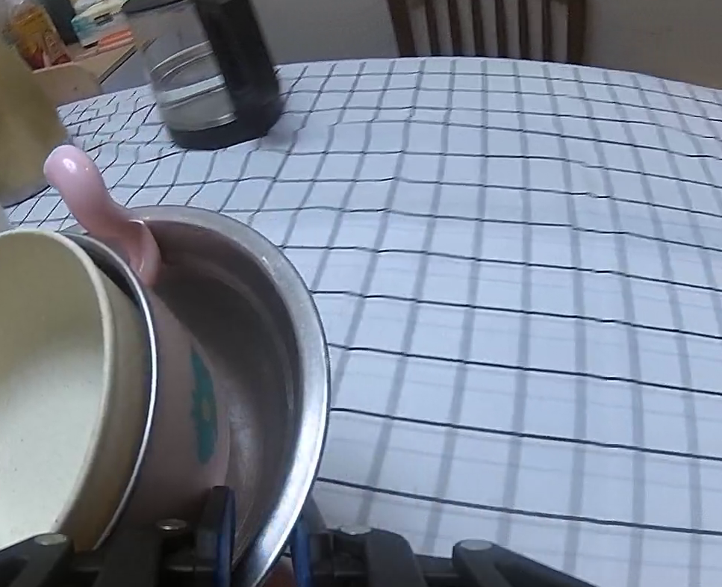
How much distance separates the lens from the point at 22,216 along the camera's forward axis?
560mm

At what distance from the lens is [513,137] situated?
51.6 centimetres

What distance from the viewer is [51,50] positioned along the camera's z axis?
79.3 centimetres

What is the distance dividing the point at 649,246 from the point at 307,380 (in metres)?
0.37

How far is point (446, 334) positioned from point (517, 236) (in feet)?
0.37

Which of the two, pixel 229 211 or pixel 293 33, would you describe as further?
pixel 293 33

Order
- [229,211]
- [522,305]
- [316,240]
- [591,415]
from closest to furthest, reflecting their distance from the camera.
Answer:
[591,415], [522,305], [316,240], [229,211]

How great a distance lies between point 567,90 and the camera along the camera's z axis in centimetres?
57.8

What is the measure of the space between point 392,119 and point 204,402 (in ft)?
1.58

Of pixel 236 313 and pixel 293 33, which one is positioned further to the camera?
pixel 293 33

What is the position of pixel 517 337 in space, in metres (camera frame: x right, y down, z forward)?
(0.102, 0.026, 0.351)

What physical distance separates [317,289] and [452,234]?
0.11 metres

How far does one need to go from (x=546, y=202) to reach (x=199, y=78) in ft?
1.16

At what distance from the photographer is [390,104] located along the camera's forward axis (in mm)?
586

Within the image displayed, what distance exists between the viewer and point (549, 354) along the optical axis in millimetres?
340

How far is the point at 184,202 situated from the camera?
0.51m

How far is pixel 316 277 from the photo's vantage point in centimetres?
41.2

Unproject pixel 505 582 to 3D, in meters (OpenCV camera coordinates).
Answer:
(0.024, 0.043, 0.075)

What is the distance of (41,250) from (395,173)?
385mm

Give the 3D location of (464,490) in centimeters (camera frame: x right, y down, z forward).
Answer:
(5.8, 10.3, 28.4)

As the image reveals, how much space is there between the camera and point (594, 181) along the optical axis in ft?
1.50

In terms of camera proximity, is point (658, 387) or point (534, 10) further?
point (534, 10)

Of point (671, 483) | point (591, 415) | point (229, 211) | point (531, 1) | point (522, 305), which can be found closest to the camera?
point (671, 483)
